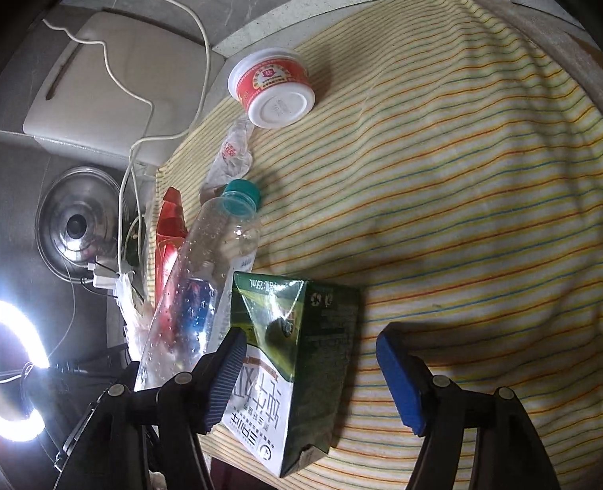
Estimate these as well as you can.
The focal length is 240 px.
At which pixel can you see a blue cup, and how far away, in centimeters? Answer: I don't see a blue cup.
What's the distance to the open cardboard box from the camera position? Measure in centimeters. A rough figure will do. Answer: The camera can't see the open cardboard box from here.
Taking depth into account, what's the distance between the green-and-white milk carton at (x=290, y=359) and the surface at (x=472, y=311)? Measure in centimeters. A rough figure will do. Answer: Approximately 8 cm.
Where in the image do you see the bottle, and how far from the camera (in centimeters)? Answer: (x=203, y=284), 15 cm
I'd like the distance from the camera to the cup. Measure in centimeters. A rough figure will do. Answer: Roughly 15 cm from the viewpoint.
